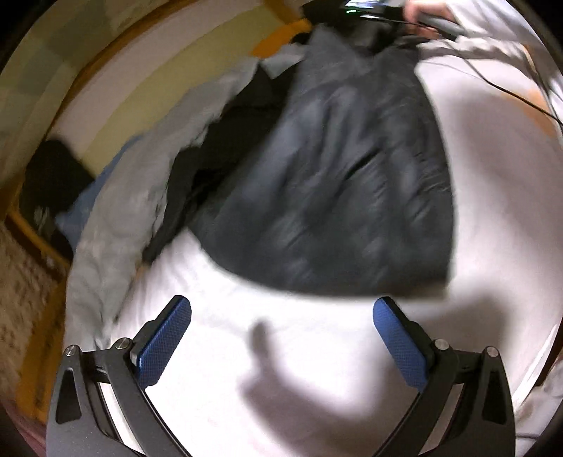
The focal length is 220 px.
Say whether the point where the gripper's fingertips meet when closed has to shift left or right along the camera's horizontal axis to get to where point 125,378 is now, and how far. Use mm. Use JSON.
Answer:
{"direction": "left", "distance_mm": 50}

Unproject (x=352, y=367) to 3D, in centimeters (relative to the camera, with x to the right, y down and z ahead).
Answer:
(3.9, 7.2, 9.6)

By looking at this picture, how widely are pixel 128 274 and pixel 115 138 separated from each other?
30.14 inches

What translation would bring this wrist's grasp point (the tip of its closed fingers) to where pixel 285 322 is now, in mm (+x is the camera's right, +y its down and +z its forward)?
(4, 26, 12)

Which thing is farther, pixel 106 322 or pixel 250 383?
pixel 106 322

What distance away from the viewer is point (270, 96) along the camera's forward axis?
1.509 feet

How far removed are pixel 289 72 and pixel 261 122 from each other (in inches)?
8.68

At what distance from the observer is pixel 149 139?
658mm

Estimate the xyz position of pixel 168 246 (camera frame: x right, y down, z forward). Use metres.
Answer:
(-0.239, 0.026, 0.422)

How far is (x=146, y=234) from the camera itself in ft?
1.796

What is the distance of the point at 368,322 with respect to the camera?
0.109 metres

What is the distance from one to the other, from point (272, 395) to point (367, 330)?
0.238 feet

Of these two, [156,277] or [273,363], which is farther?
[156,277]

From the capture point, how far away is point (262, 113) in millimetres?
470

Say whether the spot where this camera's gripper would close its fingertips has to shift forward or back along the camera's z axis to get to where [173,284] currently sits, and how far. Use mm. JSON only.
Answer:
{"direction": "forward", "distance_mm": 158}

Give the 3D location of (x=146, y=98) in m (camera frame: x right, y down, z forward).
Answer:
(-0.665, -0.676, 0.765)

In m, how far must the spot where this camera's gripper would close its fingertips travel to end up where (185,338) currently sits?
0.140

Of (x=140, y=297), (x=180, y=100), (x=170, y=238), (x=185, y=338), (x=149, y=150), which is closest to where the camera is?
(x=185, y=338)

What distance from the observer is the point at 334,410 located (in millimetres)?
84

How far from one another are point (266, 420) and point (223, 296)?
0.127m

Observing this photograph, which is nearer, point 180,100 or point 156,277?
point 156,277

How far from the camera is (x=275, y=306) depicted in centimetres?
15.6

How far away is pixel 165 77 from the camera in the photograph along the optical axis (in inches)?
30.09

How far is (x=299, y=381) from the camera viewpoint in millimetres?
108

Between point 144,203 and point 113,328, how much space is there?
1.197ft

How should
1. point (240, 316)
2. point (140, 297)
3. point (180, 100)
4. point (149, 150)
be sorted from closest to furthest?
point (240, 316)
point (140, 297)
point (149, 150)
point (180, 100)

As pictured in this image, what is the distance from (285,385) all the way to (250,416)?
0.120 feet
